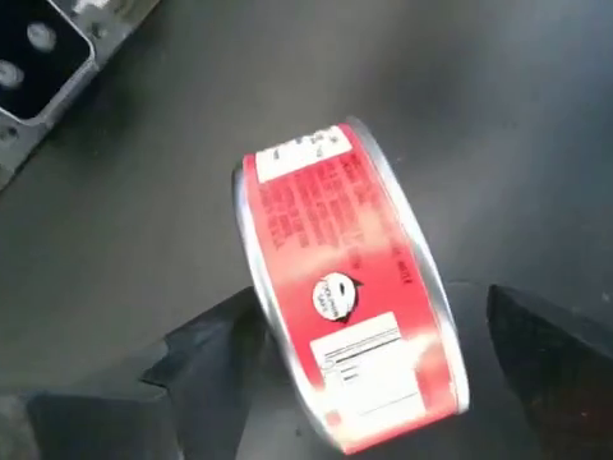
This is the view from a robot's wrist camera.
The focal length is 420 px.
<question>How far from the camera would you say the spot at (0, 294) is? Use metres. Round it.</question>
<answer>0.18 m</answer>
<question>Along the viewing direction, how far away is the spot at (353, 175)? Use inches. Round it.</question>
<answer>3 in</answer>
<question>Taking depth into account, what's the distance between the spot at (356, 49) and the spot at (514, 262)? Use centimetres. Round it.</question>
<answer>12 cm</answer>
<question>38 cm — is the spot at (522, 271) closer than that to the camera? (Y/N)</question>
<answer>Y</answer>
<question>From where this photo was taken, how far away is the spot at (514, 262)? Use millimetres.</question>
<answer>162 mm</answer>
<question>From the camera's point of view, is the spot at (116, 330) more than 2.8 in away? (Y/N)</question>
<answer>Y</answer>
